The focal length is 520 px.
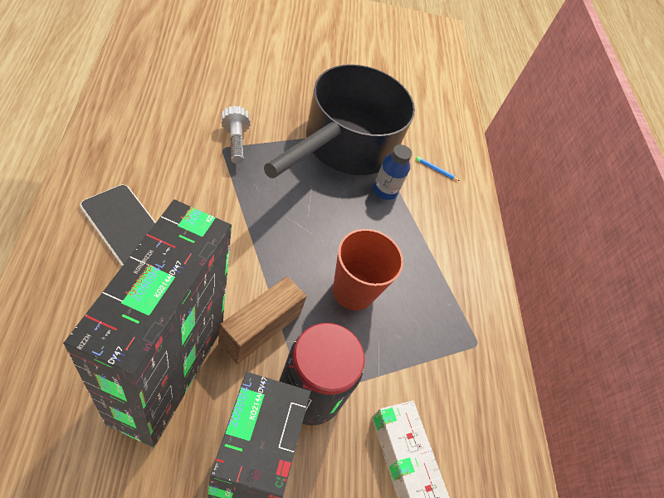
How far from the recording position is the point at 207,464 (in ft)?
1.946

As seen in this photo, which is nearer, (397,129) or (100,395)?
(100,395)

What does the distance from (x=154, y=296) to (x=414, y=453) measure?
1.173ft

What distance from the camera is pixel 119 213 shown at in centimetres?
74.1

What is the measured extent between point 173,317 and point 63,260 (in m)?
0.340

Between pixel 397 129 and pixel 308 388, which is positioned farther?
pixel 397 129

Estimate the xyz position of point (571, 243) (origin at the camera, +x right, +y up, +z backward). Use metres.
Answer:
(0.482, 0.011, -1.056)

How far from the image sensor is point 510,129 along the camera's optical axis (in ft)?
4.531

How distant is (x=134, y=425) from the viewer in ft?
1.767

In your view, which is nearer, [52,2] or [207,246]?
[207,246]

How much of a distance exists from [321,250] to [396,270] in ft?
0.457

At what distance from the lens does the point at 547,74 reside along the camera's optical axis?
1237mm

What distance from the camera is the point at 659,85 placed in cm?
277.6

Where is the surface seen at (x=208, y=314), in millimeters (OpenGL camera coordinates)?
(-134, -71, -569)

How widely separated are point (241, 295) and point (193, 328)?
191 mm

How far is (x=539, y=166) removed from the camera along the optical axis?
1214 mm

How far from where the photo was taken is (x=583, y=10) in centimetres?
112.4
